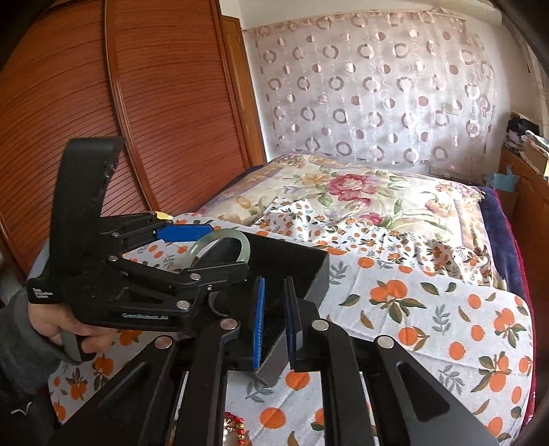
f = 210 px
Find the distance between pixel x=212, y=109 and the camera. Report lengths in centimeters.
100.6 centimeters
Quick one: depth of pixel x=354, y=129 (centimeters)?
166.9 centimeters
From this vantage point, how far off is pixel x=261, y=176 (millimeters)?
1157 millimeters
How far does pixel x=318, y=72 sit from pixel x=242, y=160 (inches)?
45.9 inches
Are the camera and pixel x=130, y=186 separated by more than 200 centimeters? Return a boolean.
false
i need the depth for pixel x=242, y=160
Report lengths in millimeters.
1310 millimeters
